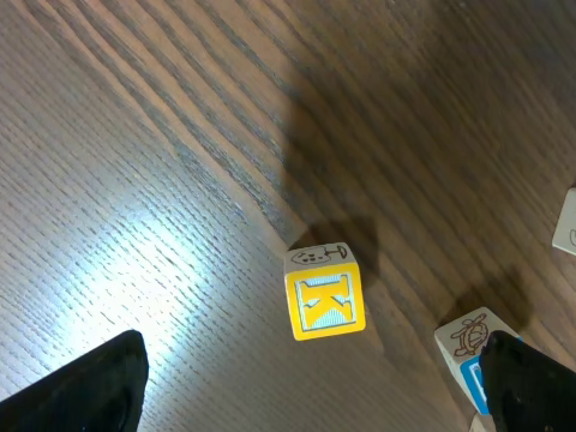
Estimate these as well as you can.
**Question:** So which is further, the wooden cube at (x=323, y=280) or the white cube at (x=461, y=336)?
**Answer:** The white cube.

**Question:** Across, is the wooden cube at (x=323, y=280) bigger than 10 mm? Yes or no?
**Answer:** Yes.

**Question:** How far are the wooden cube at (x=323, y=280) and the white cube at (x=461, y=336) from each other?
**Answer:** 7.9 cm.

